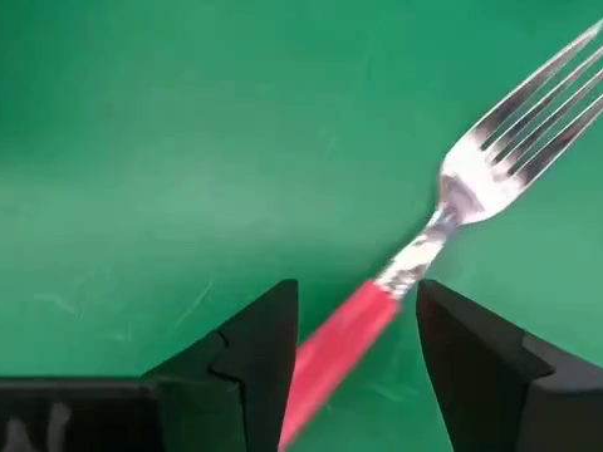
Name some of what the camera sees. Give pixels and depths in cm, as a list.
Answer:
- handle [346,333]: 12.1 cm
- single pink-handled fork [485,176]: 13.3 cm

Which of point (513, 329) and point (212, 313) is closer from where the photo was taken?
point (513, 329)

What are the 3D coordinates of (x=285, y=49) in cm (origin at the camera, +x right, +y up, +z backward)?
(-0.5, 6.0, -13.9)

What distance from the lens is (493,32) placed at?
0.140 metres

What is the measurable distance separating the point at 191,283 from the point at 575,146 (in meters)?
0.137

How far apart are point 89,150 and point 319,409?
0.363ft

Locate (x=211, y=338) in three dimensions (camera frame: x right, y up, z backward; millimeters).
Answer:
(-16, -20, -72)

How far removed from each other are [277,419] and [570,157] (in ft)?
0.419

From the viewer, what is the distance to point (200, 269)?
0.430ft

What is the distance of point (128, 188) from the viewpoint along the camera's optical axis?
133 mm

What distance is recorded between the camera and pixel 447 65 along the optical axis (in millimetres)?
139

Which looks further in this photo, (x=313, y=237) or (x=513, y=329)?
(x=313, y=237)

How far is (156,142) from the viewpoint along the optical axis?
13.5cm

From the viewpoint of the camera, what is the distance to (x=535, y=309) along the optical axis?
0.130 metres

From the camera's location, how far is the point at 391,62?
0.139 m

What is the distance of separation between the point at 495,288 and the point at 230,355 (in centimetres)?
10.0

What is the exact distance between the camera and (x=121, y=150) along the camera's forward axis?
135mm
